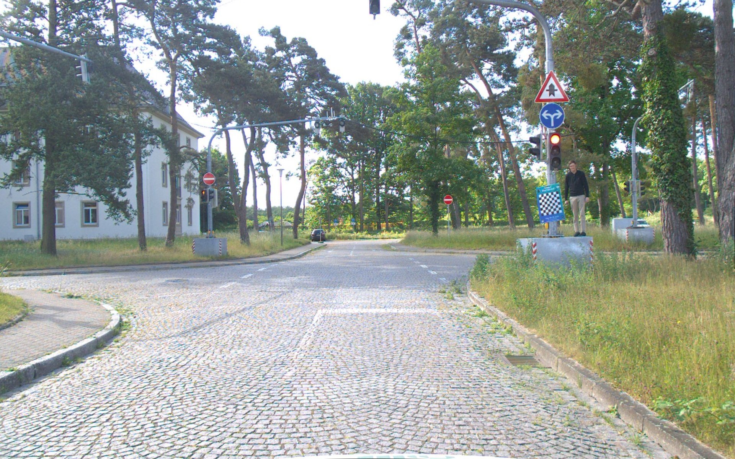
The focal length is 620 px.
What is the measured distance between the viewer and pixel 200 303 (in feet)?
45.6

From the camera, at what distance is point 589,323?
7.19 m

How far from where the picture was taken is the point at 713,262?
11.8 m

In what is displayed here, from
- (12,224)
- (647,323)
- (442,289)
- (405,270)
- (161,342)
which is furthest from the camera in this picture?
(12,224)

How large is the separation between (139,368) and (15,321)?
474cm

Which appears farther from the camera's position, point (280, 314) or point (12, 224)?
point (12, 224)

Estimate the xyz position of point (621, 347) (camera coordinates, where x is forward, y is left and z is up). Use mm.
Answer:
(6480, -2600, -1218)

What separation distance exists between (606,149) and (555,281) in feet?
120

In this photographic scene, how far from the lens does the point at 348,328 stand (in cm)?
937

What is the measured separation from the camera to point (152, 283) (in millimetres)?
19104

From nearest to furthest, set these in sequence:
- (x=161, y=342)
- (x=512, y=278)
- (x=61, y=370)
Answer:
1. (x=61, y=370)
2. (x=161, y=342)
3. (x=512, y=278)

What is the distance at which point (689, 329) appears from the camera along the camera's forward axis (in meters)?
6.12

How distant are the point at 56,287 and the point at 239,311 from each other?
10.6 metres

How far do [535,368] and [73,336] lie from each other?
22.0ft

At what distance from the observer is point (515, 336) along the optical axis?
9.05 meters

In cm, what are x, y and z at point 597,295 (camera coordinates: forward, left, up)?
(1040, -378, -111)

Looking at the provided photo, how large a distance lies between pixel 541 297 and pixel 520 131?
2793 cm

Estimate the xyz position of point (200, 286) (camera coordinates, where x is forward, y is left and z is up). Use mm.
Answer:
(17474, 4885, -1643)

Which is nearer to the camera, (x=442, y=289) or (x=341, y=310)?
(x=341, y=310)

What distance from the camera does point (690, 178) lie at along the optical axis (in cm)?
1521

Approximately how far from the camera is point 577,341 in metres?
7.08

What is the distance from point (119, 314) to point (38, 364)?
16.9 ft

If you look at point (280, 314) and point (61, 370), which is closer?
point (61, 370)
